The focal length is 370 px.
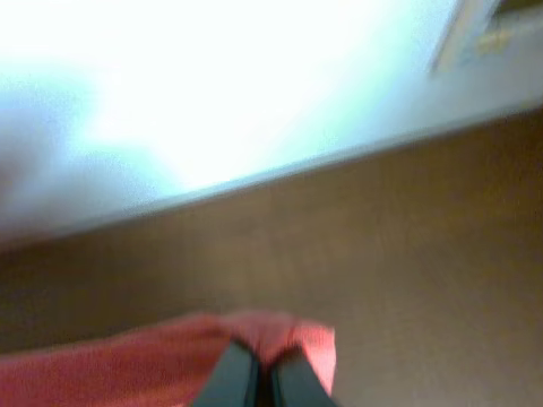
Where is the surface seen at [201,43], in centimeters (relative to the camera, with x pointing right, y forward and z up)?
(-5.8, 30.5, 13.4)

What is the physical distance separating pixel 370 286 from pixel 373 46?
26.9 centimetres

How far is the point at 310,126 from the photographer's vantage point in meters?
0.446

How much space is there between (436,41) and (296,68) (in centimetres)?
14.9

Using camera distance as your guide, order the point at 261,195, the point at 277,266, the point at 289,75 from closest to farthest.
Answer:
the point at 289,75, the point at 277,266, the point at 261,195

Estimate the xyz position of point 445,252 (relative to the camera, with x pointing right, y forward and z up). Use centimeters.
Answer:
(21.6, 46.1, -6.1)

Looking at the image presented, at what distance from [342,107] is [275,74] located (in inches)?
4.37

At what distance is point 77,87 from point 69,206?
19.1 cm

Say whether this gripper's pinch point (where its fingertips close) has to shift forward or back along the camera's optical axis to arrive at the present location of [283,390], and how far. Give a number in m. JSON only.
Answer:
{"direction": "back", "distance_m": 0.036}

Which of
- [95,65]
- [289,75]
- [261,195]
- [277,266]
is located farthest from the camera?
[261,195]

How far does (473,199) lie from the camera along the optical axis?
0.492m

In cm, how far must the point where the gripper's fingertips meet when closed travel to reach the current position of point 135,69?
28.4

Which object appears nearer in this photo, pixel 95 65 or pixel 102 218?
pixel 95 65

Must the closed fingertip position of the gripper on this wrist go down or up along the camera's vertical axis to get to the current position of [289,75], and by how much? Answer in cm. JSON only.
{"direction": "up", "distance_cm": 16.2}

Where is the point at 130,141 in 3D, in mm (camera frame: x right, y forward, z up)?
(-148, 381, 65)

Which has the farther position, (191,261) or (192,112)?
(191,261)

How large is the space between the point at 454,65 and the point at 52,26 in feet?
1.313

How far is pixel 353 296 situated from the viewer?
441 millimetres

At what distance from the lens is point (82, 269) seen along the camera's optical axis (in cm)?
46.8

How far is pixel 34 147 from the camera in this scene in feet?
1.143

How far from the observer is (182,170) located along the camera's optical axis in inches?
17.72

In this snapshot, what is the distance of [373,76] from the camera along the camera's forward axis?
399mm

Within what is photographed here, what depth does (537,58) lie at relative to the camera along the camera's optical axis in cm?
45.3

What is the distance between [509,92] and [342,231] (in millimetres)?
302

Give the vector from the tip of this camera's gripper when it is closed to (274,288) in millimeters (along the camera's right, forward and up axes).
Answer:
(6, 354, -70)

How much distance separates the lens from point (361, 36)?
346mm

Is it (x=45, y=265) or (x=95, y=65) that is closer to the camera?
(x=95, y=65)
